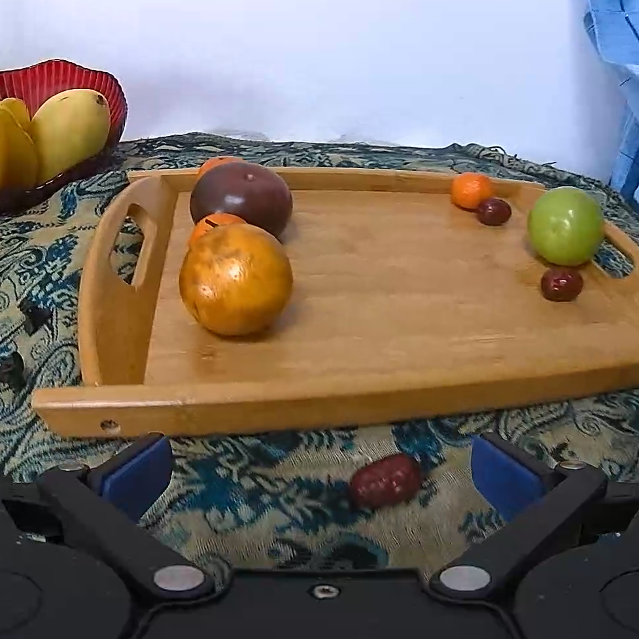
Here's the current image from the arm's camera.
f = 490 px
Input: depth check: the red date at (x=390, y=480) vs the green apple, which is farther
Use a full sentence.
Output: Of the red date at (x=390, y=480) and the green apple, the more remote from the camera is the green apple.
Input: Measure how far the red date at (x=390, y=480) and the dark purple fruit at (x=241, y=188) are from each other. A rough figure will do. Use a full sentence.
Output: The distance from the red date at (x=390, y=480) to the dark purple fruit at (x=241, y=188) is 19 centimeters.
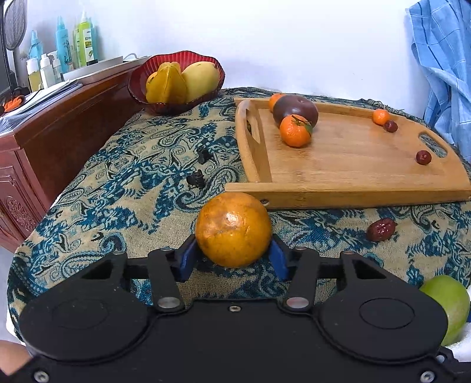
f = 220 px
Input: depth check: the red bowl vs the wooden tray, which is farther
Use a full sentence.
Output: Of the red bowl and the wooden tray, the more remote from the camera is the red bowl.
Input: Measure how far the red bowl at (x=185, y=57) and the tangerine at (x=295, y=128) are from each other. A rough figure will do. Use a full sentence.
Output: The distance from the red bowl at (x=185, y=57) to the tangerine at (x=295, y=128) is 41 centimeters.
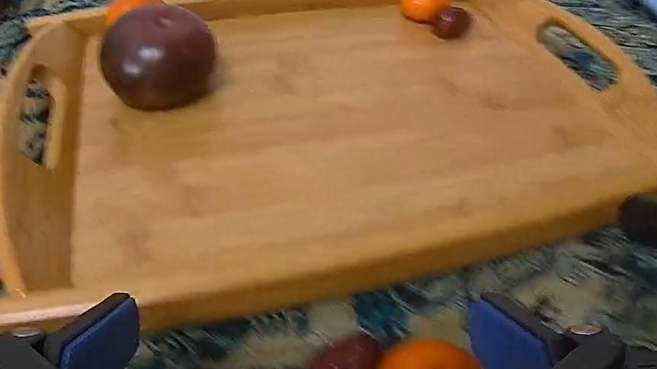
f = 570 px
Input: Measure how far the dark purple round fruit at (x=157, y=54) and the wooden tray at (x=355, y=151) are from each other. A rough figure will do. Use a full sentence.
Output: The distance from the dark purple round fruit at (x=157, y=54) to the wooden tray at (x=355, y=151) is 11 centimeters.
